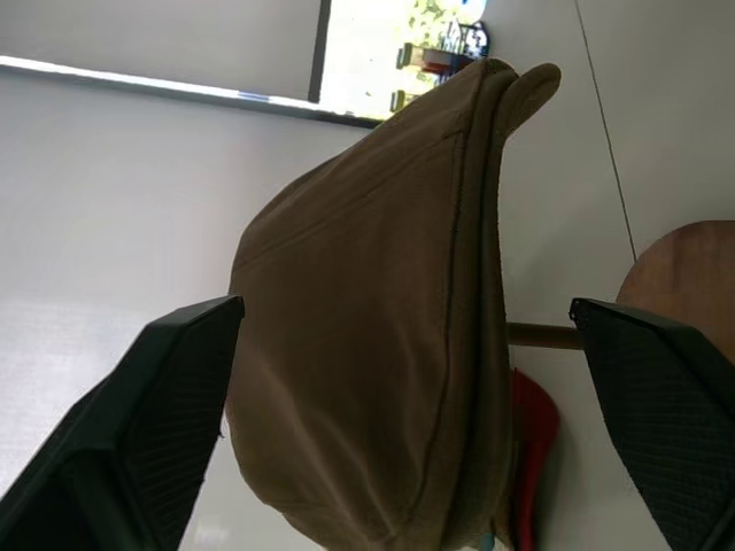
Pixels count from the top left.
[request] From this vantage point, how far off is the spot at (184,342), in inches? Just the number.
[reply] 2.9
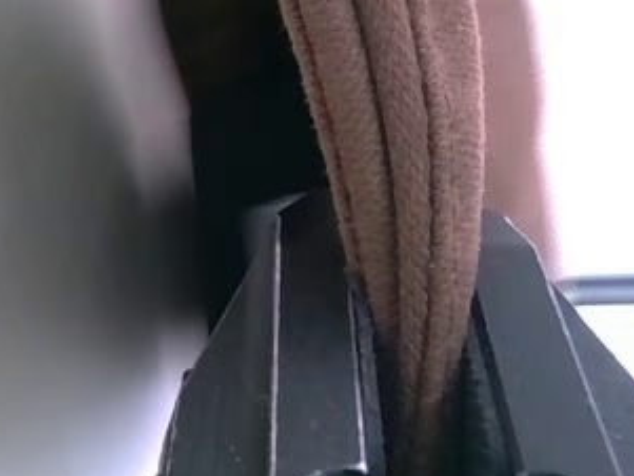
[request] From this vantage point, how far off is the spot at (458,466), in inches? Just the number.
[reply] 2.7
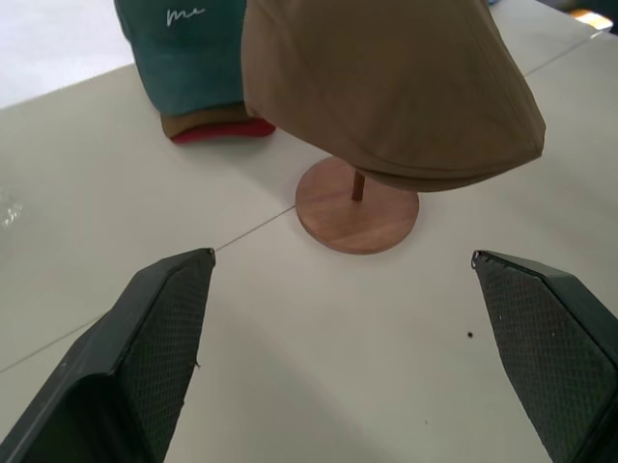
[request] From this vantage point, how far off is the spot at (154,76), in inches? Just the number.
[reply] 18.1
